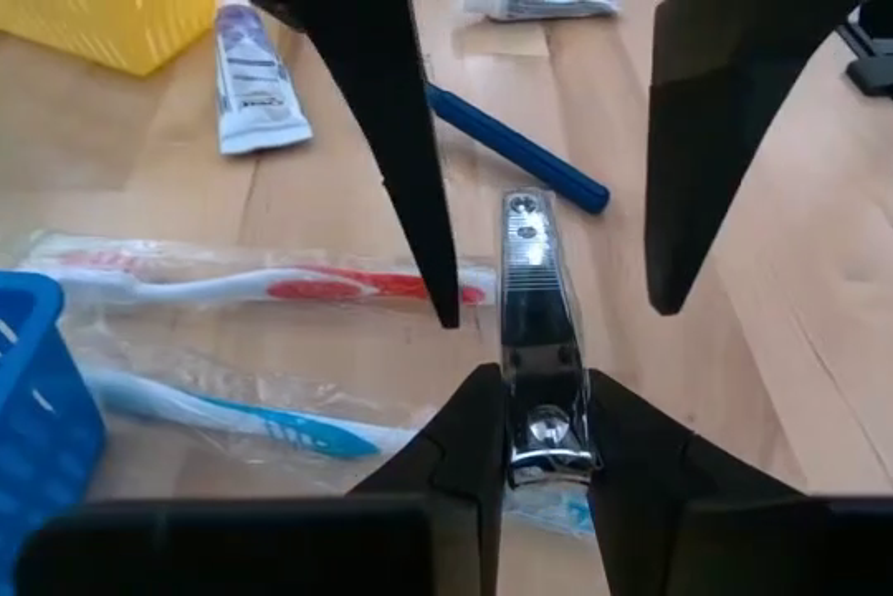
Query: What planar nudge makes the fingers point straight at the white mini tube at <263, 123>? Tell me briefly.
Result: Approximately 10.7 centimeters to the left and 5.0 centimeters up.
Query: I need to point straight at the blue basket at <32, 422>. How much left/right, how much up/down? Answer in a sentence.
Result: I'd say 10.5 centimeters to the left and 0.5 centimeters down.
Query: How far from the tips of my gripper is the toothbrush at <113, 287>? Answer in a sentence.
Result: The toothbrush at <113, 287> is 15.7 centimeters away.
Query: If we only count the gripper's forward direction, how far is the white mini tube at <263, 123> from the fingertips? Tell me briefly.
Result: The white mini tube at <263, 123>: 13.9 centimeters.
